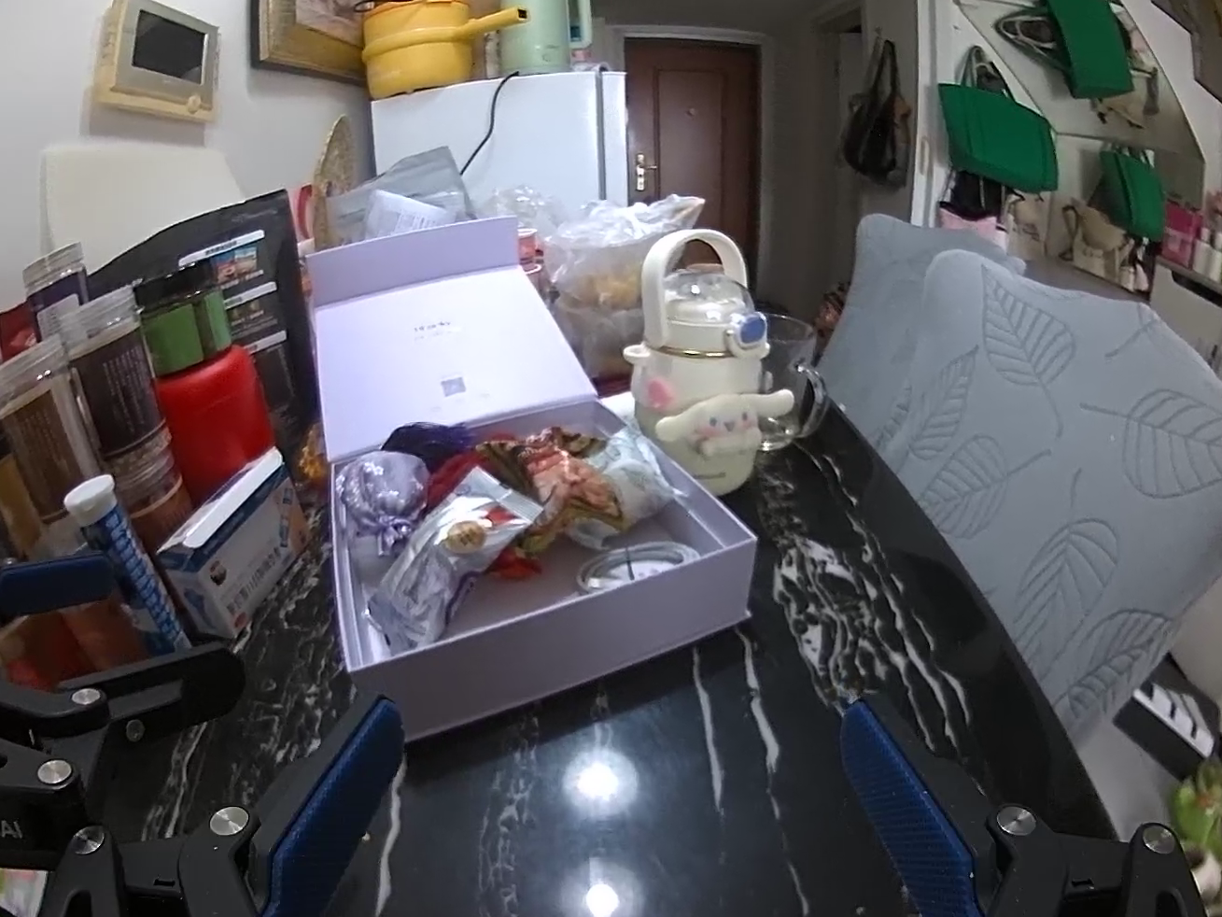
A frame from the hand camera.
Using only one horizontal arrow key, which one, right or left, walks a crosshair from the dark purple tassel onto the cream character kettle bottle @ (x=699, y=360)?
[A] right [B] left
A
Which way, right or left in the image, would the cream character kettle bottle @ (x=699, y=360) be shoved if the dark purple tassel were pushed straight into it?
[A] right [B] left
A
